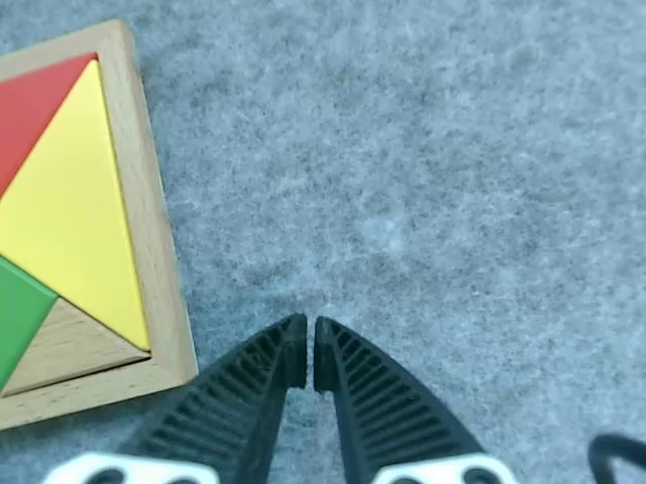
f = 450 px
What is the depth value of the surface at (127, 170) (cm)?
14.2 centimeters, roughly.

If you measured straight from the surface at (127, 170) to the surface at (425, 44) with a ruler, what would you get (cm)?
Around 10.3 centimeters, point to point.

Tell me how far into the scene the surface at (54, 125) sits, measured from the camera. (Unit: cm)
Looks like 14.6 centimeters.

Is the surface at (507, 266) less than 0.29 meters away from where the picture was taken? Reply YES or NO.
YES.

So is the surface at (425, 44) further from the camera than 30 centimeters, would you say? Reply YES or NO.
NO.

